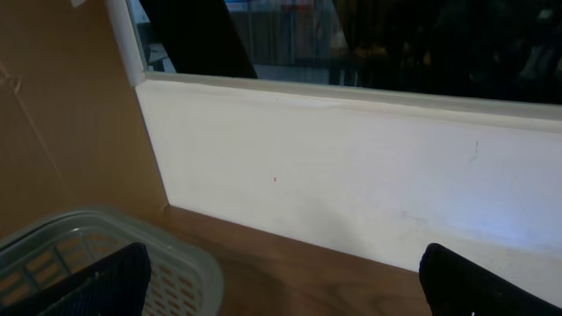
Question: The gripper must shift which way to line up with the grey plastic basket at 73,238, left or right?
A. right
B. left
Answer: B

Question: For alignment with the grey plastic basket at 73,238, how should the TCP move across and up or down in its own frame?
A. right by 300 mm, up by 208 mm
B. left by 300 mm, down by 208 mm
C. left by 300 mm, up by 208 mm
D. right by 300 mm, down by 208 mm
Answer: B

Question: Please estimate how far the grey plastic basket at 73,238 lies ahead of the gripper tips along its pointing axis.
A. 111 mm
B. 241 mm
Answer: B

